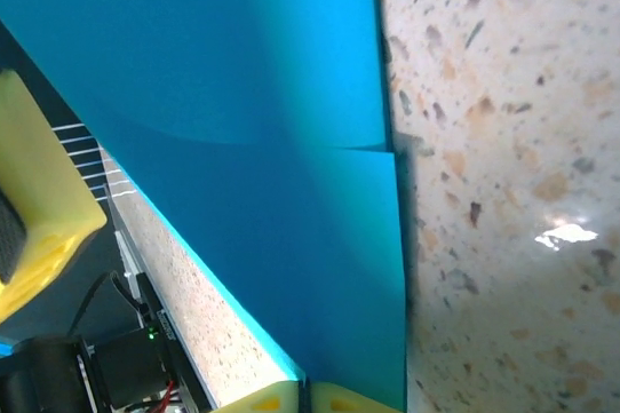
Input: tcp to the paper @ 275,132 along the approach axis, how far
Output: 14 mm
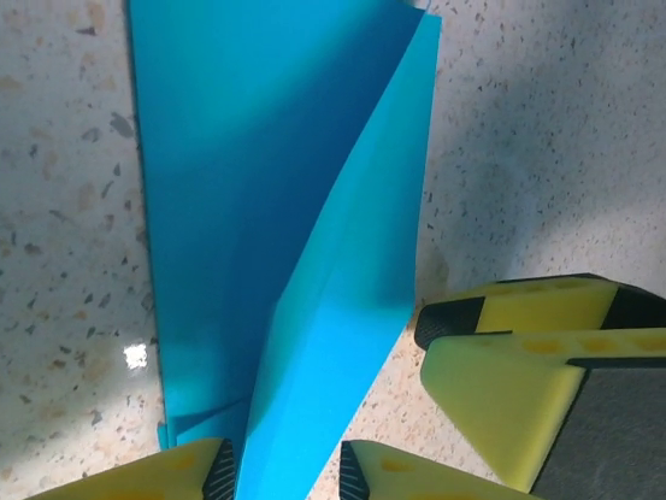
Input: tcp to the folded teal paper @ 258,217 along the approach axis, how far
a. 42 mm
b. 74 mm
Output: a
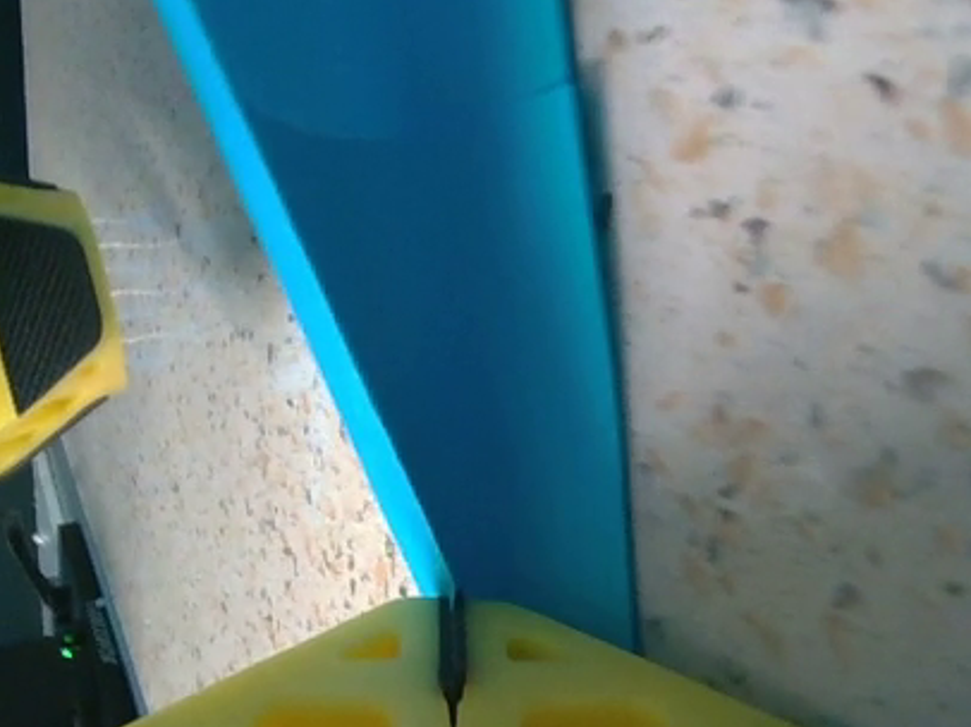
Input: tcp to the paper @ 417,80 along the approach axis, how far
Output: 21 mm
